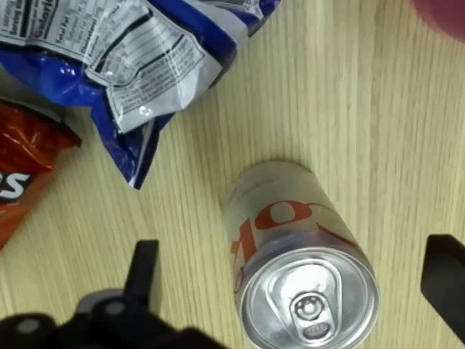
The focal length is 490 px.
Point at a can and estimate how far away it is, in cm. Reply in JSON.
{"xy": [283, 215], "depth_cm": 20.6}
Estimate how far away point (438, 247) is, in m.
0.151
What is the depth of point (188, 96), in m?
0.202
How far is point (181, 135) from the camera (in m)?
0.271
